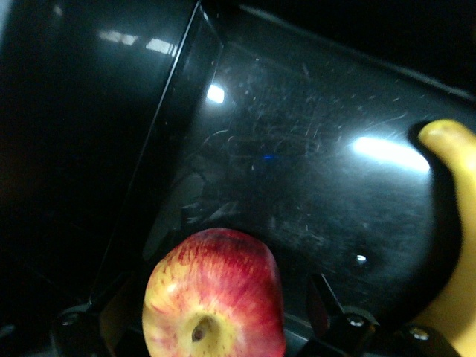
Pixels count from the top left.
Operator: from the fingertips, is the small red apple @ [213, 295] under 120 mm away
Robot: Yes
